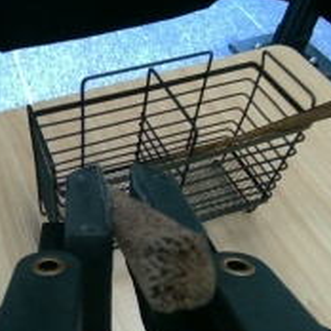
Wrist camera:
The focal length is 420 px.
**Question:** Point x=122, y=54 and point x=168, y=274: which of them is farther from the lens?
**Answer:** point x=122, y=54

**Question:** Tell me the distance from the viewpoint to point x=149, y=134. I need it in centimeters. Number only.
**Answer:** 48.2

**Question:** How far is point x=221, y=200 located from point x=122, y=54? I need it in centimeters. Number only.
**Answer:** 128.5

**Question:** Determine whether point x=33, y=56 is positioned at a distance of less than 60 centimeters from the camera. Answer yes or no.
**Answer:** no

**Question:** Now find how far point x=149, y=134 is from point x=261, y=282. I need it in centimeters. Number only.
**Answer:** 41.4

